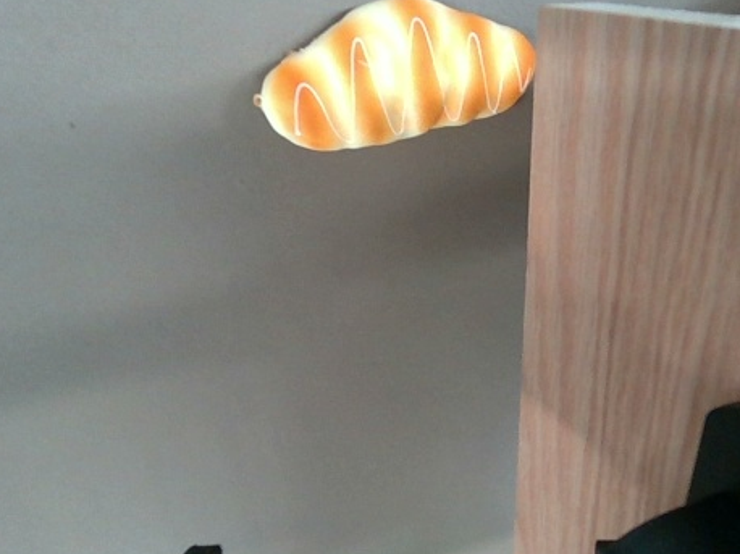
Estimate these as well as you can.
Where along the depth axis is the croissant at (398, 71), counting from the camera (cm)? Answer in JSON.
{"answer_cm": 27.6}

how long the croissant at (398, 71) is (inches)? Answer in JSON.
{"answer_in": 5.3}

